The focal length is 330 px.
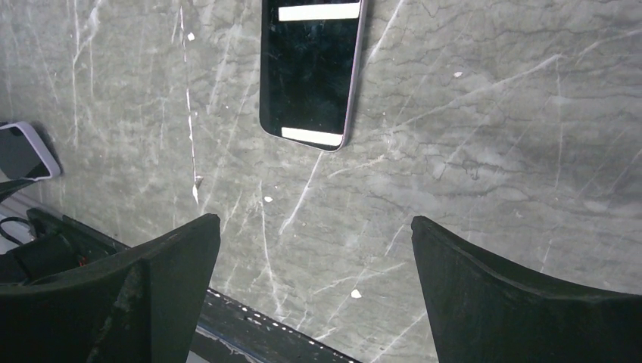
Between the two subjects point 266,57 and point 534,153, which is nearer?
point 534,153

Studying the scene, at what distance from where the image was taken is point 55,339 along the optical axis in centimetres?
6.1

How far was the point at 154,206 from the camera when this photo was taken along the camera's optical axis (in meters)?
0.357

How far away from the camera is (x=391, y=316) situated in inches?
10.20

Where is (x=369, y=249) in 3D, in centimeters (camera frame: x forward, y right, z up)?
(24.7, 3.2, -5.3)

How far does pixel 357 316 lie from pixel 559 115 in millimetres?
206

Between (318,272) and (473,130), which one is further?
(318,272)

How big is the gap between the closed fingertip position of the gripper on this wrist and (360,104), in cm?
9.7

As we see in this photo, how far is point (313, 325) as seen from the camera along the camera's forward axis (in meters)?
0.304

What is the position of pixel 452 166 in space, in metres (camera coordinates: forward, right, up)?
(0.200, 0.076, 0.008)

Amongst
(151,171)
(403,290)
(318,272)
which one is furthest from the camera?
(151,171)

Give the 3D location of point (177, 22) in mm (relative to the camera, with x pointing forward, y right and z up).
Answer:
(258, -118, 125)

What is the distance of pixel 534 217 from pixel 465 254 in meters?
0.123

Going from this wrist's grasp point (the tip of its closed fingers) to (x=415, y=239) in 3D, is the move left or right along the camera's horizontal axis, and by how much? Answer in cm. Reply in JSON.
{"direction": "right", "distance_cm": 4.5}

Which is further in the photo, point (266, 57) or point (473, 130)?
point (266, 57)

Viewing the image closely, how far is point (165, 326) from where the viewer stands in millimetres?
100

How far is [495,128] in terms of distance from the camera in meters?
0.182

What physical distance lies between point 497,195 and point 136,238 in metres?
0.395

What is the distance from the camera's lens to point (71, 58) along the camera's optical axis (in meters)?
0.336

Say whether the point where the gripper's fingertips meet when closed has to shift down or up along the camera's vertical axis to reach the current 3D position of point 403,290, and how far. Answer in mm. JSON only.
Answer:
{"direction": "down", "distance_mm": 65}

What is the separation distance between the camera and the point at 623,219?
6.67 inches

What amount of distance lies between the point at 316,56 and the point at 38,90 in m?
0.380

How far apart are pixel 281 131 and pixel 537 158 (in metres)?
0.162

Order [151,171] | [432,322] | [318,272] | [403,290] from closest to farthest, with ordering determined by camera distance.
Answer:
[432,322] < [403,290] < [318,272] < [151,171]

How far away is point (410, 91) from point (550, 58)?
0.070 meters

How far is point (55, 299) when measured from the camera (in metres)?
0.061

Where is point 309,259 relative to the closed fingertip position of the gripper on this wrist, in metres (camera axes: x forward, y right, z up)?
(0.130, -0.009, -0.049)
